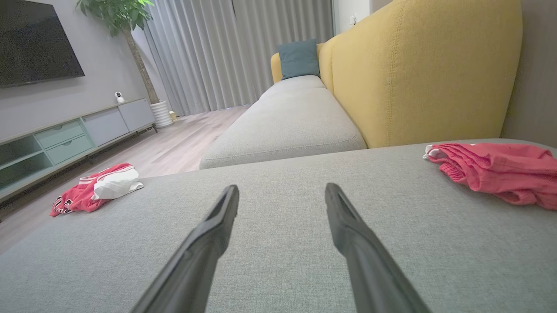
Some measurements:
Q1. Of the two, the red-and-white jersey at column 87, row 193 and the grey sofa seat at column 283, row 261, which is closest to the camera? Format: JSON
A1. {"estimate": "grey sofa seat"}

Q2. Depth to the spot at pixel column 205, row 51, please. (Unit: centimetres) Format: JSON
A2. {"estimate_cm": 345.4}

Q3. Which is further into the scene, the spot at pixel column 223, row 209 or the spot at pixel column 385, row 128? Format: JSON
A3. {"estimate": "spot at pixel column 385, row 128"}

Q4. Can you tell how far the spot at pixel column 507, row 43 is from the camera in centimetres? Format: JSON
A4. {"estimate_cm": 42.7}

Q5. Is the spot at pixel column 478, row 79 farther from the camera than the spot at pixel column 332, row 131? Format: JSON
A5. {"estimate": false}

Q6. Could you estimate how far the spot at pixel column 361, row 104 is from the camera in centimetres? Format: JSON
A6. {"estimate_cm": 70.5}

